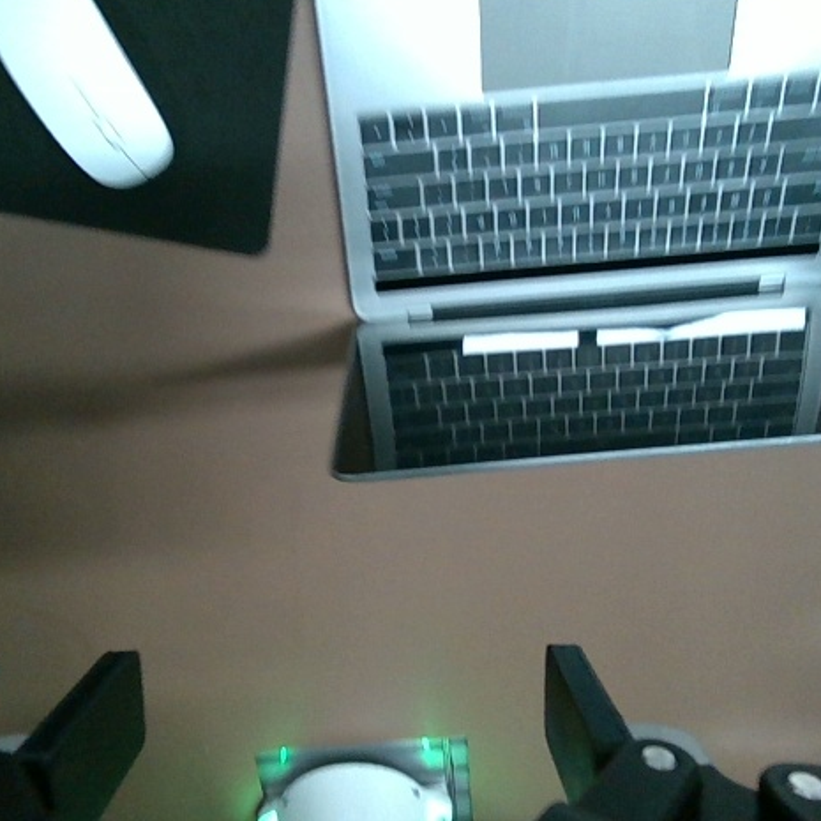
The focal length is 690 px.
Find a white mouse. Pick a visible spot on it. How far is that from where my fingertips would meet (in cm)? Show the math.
Where the fingertips would meet: at (347, 663), depth ≈ 16.4 cm
White mouse: at (64, 60), depth ≈ 34.6 cm
Forward = object depth − fingertip depth = 34.6 − 16.4 = 18.2 cm
Right of the fingertips ≈ -15.6 cm
Down from the fingertips ≈ -23.8 cm
Distance = √(forward² + right² + down²) = √(18.2² + (-15.6)² + (-23.8)²) = 33.8 cm
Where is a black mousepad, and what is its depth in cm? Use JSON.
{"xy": [205, 36], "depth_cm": 36.2}
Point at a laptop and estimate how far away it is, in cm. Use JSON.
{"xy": [579, 154], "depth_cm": 38.6}
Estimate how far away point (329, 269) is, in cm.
42.1
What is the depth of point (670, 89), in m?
0.37
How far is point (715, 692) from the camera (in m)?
0.60
